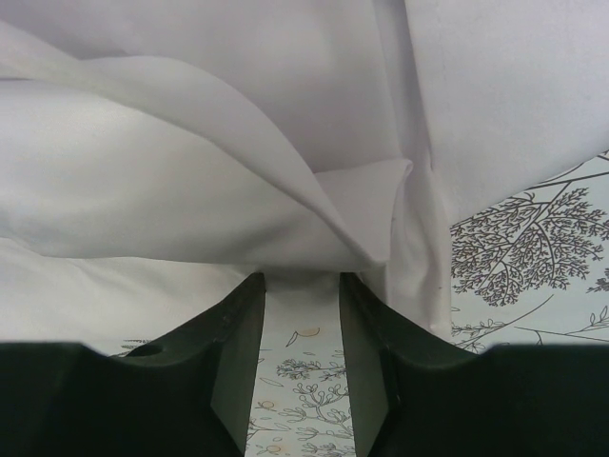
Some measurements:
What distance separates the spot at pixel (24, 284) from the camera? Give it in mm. About 157 mm
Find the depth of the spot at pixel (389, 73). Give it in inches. About 4.2 in
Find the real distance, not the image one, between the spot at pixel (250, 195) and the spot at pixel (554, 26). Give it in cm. About 9.8 cm
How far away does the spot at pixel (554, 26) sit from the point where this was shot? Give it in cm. About 9.7 cm
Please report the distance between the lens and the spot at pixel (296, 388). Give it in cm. About 20.1 cm
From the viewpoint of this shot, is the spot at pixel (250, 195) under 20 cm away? Yes
